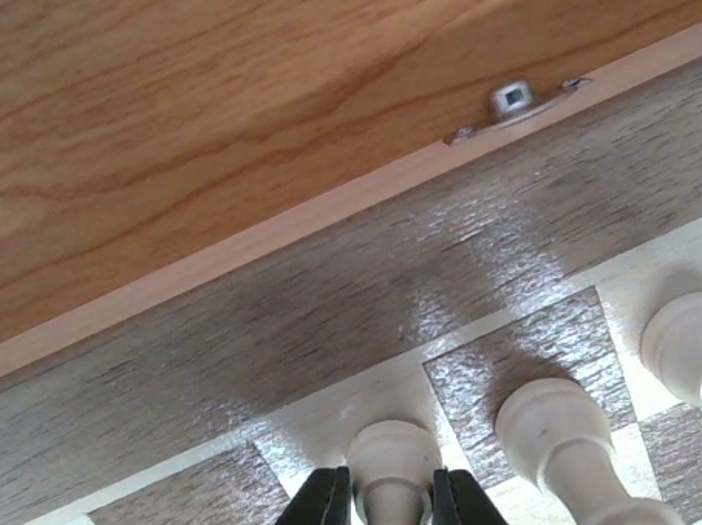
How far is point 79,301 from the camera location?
0.376 feet

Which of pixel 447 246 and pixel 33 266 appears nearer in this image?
pixel 447 246

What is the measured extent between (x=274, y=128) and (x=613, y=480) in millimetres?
78

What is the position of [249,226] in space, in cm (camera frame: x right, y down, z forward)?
(-1.8, -0.7, 11.2)

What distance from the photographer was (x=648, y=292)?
3.77 inches

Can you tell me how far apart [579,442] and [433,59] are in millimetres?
67

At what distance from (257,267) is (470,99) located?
0.049 m

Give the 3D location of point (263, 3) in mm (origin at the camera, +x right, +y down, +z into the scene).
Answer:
(-14, -42, 100)

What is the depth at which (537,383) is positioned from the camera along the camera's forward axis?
9.8cm

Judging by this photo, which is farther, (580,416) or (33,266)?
(33,266)

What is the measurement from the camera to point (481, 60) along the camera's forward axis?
0.106 m

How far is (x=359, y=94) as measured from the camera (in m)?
0.106

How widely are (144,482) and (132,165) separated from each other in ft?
0.176

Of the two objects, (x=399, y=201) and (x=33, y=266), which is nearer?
(x=399, y=201)

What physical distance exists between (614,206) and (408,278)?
33mm

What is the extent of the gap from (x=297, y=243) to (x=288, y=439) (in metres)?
0.033

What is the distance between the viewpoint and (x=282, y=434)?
9.9 cm

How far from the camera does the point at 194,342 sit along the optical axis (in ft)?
0.303

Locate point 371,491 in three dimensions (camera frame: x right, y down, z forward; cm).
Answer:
(0.3, 3.5, 9.0)

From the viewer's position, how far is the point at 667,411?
10.4cm

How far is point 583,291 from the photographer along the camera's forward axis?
9.5cm
